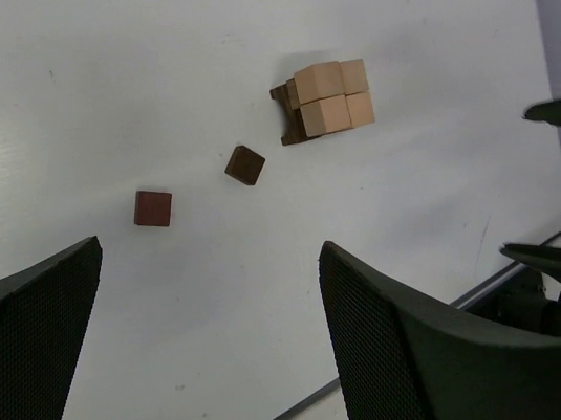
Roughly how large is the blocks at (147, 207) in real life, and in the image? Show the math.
Real span ≈ 3.1 cm
Edge pixels: (134, 207), (170, 209)
Span in pixels = sqrt((170 - 134)^2 + (209 - 207)^2) = 36 px
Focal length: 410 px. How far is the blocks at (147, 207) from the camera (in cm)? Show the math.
Distance = focal length * real span / span in pixels = 410 * 3.1 / 36 = 35.3 cm
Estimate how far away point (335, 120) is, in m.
0.367
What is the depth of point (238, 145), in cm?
40.7
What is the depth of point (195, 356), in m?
0.388
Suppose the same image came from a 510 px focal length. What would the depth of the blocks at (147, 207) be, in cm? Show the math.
Distance = focal length * real span / span in pixels = 510 * 3.1 / 36 = 43.9 cm
